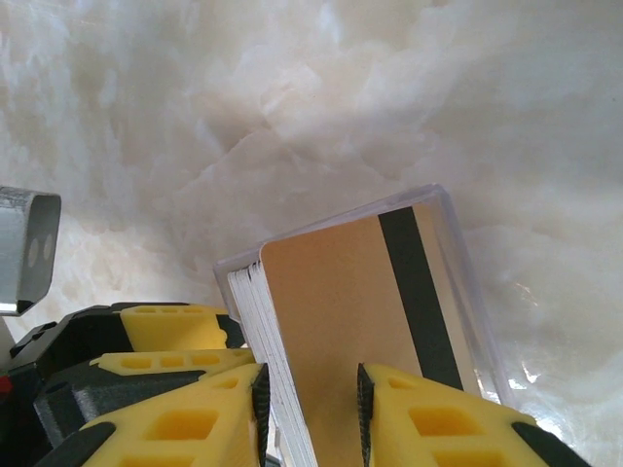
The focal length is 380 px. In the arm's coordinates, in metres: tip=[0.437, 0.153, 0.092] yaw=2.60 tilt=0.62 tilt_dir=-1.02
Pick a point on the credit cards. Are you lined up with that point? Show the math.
Credit cards: at (341, 311)
Spot straight below the gripper: (321, 376)
Error right in the picture ≈ 0.001 m
Error up in the picture ≈ 0.014 m
Picture right, in the arm's axes = (cos(yaw), sin(yaw)) = (cos(2.60), sin(2.60)) = (-0.857, 0.516)
Picture up, in the arm's axes = (-sin(yaw), cos(yaw)) = (-0.516, -0.857)
Move = error right * picture right + error up * picture up = 0.001 * (-0.857, 0.516) + 0.014 * (-0.516, -0.857) = (-0.008, -0.011) m
Target = tip + move = (0.437, 0.153) + (-0.008, -0.011) = (0.429, 0.142) m
Distance to move = sqrt((-0.008)^2 + (-0.011)^2) = 0.014 m
Lined up (within 0.02 m)? 0.014 < 0.02, so yes
